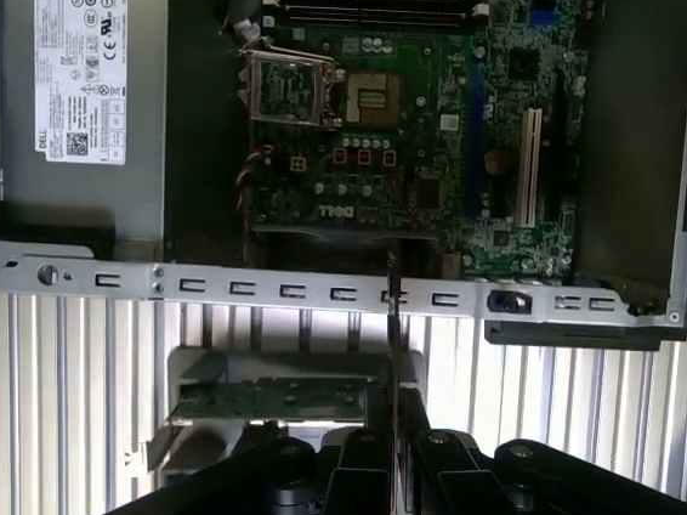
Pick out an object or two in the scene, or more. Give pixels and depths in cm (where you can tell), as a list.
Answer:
- upright green expansion card [273,397]: 33.8 cm
- ram [390,321]

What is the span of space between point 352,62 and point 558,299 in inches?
9.33

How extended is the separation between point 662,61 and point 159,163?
275 millimetres

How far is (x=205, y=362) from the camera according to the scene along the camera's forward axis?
1.243 ft

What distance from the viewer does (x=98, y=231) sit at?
21.8 centimetres

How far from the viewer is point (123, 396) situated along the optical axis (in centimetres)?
39.4

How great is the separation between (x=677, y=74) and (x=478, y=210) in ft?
0.496

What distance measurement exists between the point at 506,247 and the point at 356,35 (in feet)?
0.637

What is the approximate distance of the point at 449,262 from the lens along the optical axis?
1.119 ft

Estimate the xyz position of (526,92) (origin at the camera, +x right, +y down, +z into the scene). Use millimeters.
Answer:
(136, -122, 350)

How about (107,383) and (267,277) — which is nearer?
(267,277)

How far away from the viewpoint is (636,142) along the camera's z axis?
28.3 centimetres

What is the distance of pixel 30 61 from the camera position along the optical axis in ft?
0.728

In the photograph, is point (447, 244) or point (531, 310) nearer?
point (531, 310)

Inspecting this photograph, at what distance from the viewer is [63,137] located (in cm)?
22.4

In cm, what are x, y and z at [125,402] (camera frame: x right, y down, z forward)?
(-17.7, 11.8, 39.4)

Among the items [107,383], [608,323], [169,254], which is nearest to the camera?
[608,323]

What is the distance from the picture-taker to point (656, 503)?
0.084 m
